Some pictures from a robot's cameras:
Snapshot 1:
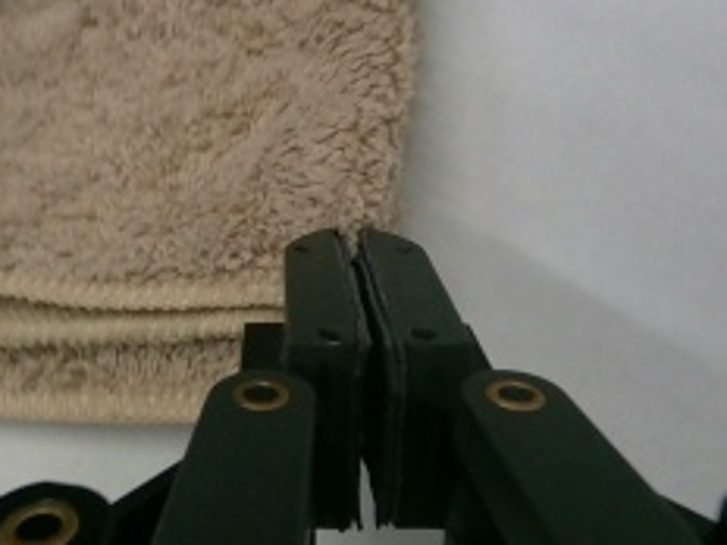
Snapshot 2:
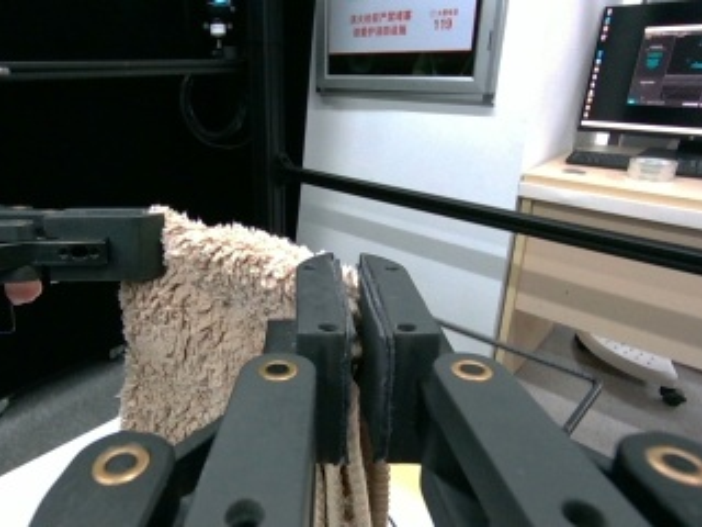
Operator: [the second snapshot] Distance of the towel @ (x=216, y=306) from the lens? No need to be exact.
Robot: about 6 inches
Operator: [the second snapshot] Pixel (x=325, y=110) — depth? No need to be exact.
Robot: about 65 inches
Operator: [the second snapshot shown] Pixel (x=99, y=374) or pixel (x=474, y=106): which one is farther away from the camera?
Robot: pixel (x=99, y=374)
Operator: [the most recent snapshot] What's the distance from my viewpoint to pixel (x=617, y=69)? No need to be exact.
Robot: about 59 inches
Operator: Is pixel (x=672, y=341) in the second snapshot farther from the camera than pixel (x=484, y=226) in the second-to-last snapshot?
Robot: yes
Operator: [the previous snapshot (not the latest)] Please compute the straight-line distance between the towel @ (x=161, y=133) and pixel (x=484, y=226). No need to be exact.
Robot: about 3 inches
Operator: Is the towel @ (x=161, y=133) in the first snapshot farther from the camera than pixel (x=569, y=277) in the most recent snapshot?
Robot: no
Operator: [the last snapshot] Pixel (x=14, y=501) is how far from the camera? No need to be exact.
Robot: about 18 inches
